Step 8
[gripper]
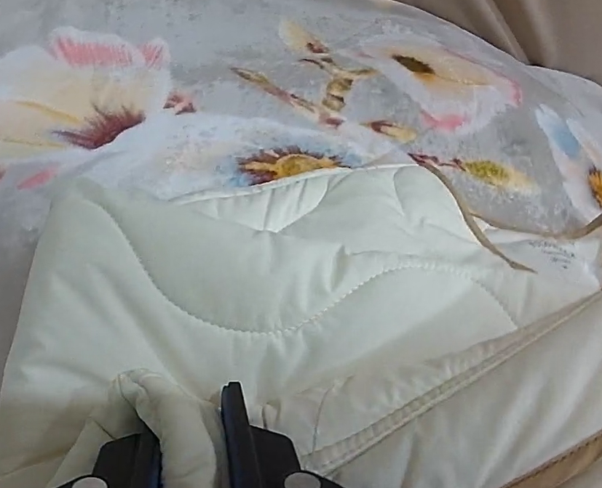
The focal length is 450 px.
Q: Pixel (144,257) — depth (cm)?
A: 16.0 centimetres
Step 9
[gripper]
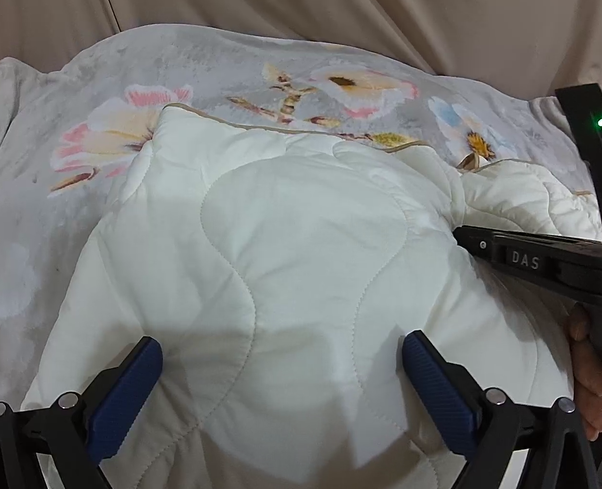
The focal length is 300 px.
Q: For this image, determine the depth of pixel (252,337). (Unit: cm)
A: 10.5 centimetres
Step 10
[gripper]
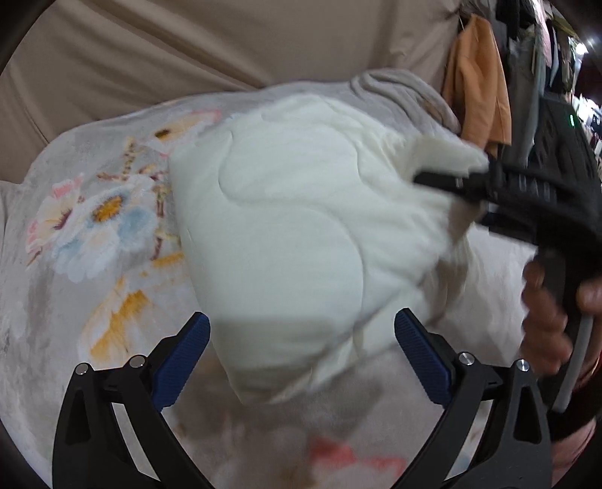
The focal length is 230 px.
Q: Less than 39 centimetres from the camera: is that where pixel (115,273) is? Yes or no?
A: yes
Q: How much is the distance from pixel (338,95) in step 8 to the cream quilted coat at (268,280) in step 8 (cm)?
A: 21.2 centimetres
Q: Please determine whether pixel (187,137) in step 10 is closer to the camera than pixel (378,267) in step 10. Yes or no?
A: no
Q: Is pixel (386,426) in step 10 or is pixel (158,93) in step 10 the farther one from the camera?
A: pixel (158,93) in step 10
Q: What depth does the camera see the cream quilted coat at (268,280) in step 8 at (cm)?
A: 16.6 centimetres
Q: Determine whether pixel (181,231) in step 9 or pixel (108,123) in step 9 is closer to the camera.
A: pixel (181,231) in step 9
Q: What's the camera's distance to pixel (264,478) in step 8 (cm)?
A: 7.9 centimetres
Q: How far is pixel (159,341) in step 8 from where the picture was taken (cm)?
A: 14.5 centimetres
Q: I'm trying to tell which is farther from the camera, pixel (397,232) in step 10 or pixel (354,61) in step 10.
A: pixel (354,61) in step 10
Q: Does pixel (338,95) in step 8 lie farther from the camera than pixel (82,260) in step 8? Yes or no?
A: yes
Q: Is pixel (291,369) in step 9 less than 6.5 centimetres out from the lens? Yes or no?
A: no
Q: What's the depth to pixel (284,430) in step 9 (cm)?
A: 8.9 centimetres
